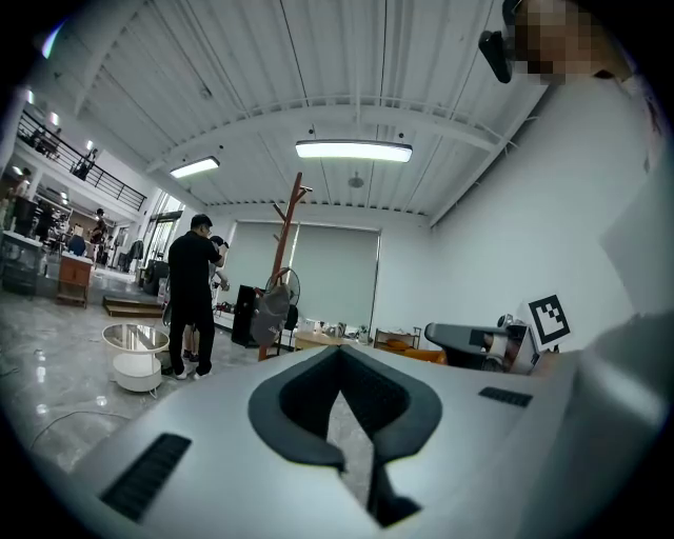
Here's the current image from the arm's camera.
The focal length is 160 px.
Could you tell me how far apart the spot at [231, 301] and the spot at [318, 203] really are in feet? 9.4 ft
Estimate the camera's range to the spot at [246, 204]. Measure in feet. 10.9 ft
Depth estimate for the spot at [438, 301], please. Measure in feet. 8.3 ft
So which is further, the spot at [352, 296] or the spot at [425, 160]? the spot at [352, 296]
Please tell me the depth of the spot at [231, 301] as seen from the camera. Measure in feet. 10.2 ft
